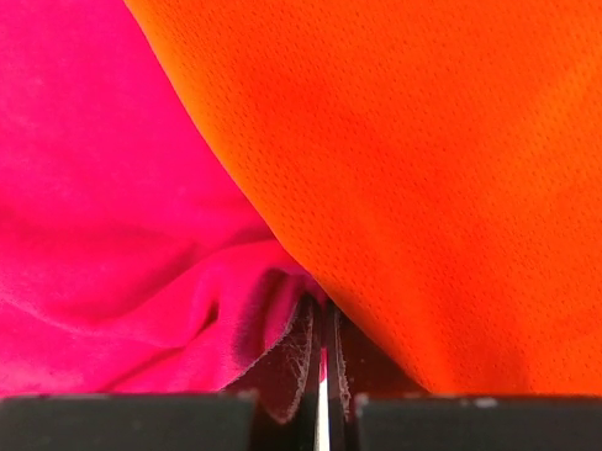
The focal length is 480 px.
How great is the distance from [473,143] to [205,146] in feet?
0.239

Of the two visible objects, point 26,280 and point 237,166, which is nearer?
point 237,166

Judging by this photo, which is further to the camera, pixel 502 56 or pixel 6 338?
pixel 6 338

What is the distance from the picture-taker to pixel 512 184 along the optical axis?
0.117 metres

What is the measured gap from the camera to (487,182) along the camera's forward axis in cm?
11.8

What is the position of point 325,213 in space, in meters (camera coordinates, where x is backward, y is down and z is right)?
(-0.116, -0.003, 0.006)

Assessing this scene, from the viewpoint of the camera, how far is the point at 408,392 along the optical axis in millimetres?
78

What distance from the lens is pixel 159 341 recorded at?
14.7 centimetres

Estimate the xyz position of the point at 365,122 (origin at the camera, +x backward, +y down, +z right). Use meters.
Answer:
(-0.120, -0.026, 0.016)

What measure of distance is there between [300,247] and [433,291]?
36mm

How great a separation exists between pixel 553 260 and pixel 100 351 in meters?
0.137

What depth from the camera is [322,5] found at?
0.386ft

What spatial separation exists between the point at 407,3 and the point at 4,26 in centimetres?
11.5

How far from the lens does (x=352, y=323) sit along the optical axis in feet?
0.377

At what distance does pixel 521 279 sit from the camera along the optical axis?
11.8cm

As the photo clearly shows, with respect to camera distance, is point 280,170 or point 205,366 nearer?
point 280,170

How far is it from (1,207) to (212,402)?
14.8cm

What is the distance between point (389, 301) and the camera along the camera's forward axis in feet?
0.378

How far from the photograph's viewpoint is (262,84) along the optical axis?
11.9 centimetres

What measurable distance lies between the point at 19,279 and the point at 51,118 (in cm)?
5.0

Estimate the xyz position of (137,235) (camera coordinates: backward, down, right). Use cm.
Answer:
(-14.8, 0.3, -4.9)
